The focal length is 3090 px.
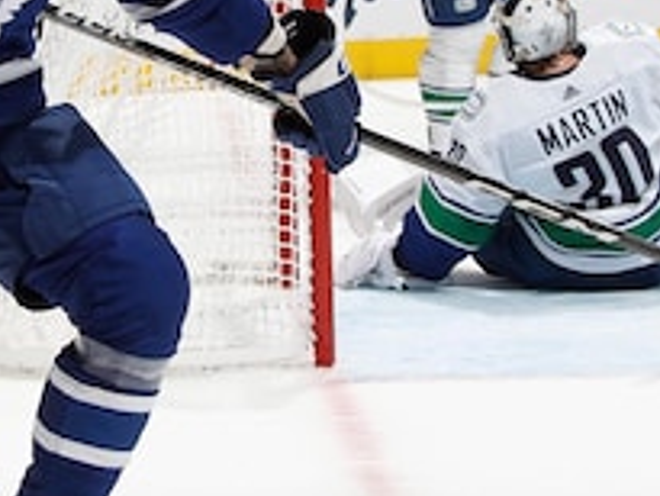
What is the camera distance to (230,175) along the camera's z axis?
5727 millimetres

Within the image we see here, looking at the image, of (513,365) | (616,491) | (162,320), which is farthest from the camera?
(513,365)

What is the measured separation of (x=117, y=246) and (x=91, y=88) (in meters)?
2.43

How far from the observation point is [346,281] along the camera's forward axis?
6323 millimetres

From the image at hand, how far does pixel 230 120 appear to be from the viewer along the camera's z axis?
18.7 ft

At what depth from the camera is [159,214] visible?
5.78 metres

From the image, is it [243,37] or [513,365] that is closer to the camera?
[243,37]

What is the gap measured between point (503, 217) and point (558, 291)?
23 cm

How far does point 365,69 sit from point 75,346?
8.21 m

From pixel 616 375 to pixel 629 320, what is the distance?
563 millimetres

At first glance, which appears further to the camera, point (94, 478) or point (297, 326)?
point (297, 326)

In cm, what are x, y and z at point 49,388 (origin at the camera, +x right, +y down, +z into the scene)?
(-31, 16, 348)

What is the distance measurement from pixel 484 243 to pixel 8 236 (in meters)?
2.82

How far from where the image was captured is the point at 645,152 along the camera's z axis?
5880mm

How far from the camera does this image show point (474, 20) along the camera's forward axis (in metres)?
8.00

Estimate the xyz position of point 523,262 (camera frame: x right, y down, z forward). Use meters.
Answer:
(0.39, 0.03, 6.19)

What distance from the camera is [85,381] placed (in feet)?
11.3

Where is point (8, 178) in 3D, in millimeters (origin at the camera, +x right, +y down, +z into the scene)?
(-349, -75, 3359)

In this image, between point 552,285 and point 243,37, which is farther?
point 552,285

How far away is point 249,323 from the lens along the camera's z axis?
551 cm

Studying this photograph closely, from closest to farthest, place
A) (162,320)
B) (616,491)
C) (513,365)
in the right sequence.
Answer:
(162,320)
(616,491)
(513,365)

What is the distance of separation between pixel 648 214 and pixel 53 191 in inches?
109

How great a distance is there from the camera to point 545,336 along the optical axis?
18.8ft
